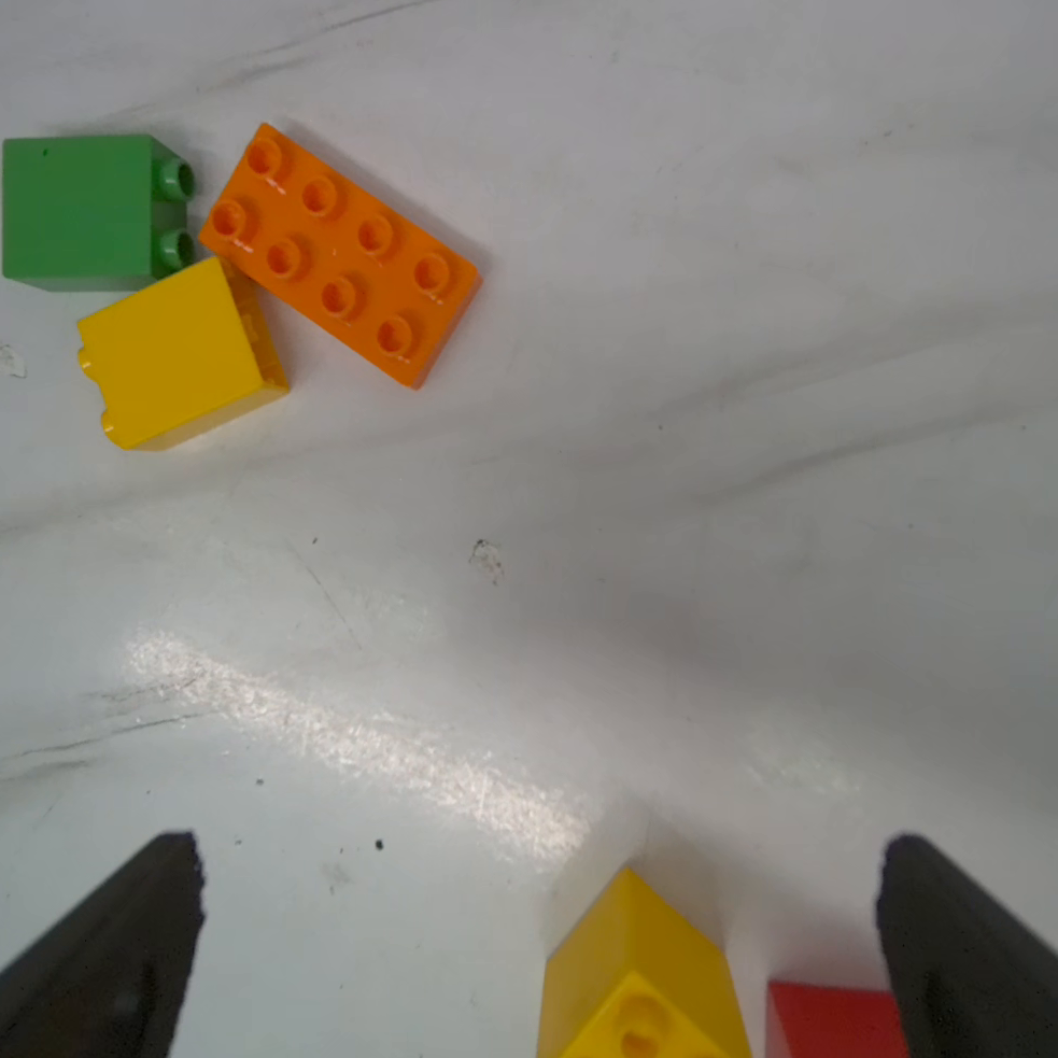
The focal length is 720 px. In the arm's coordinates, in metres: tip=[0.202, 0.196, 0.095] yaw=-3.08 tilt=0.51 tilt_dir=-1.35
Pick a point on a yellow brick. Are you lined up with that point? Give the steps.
Yellow brick: pixel (178, 352)
Going straight down, the gripper lands at: (572, 714)
Offset right in the picture ≈ -0.094 m
Offset up in the picture ≈ 0.081 m
Picture right, in the arm's axes = (cos(yaw), sin(yaw)) = (cos(-3.08), sin(-3.08)) = (-0.998, -0.062)
Picture up, in the arm's axes = (-sin(yaw), cos(yaw)) = (0.062, -0.998)
Move = offset right × picture right + offset up × picture up = -0.094 × (-0.998, -0.062) + 0.081 × (0.062, -0.998) = (0.099, -0.075) m
Goal = tip + move = (0.202, 0.196) + (0.099, -0.075) = (0.301, 0.121) m
Length of the move = √(0.099² + (-0.075)²) = 0.124 m
Lined up (within 0.02 m)? 0.124 ≥ 0.02, so no
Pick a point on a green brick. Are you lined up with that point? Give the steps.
Green brick: pixel (92, 191)
Going straight down, the gripper lands at: (572, 714)
Offset right in the picture ≈ -0.117 m
Offset up in the picture ≈ 0.117 m
Picture right, in the arm's axes = (cos(yaw), sin(yaw)) = (cos(-3.08), sin(-3.08)) = (-0.998, -0.062)
Picture up, in the arm's axes = (-sin(yaw), cos(yaw)) = (0.062, -0.998)
Move = offset right × picture right + offset up × picture up = -0.117 × (-0.998, -0.062) + 0.117 × (0.062, -0.998) = (0.124, -0.110) m
Goal = tip + move = (0.202, 0.196) + (0.124, -0.110) = (0.326, 0.086) m
Length of the move = √(0.124² + (-0.110)²) = 0.166 m
Lined up (within 0.02 m)? 0.166 ≥ 0.02, so no
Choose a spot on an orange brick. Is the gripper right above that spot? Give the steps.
Orange brick: pixel (307, 230)
Going straight down, the gripper lands at: (572, 714)
Offset right in the picture ≈ -0.066 m
Offset up in the picture ≈ 0.110 m
Picture right, in the arm's axes = (cos(yaw), sin(yaw)) = (cos(-3.08), sin(-3.08)) = (-0.998, -0.062)
Picture up, in the arm's axes = (-sin(yaw), cos(yaw)) = (0.062, -0.998)
Move = offset right × picture right + offset up × picture up = -0.066 × (-0.998, -0.062) + 0.110 × (0.062, -0.998) = (0.073, -0.106) m
Goal = tip + move = (0.202, 0.196) + (0.073, -0.106) = (0.275, 0.090) m
Length of the move = √(0.073² + (-0.106)²) = 0.129 m
Lined up (within 0.02 m)? 0.129 ≥ 0.02, so no
